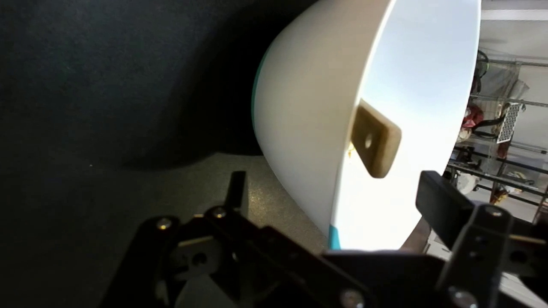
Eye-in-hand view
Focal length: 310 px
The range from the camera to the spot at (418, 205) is 160 mm.
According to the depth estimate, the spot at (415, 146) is 404 mm from the camera.
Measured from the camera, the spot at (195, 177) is 312 mm away.
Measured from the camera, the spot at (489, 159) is 2639 mm away.
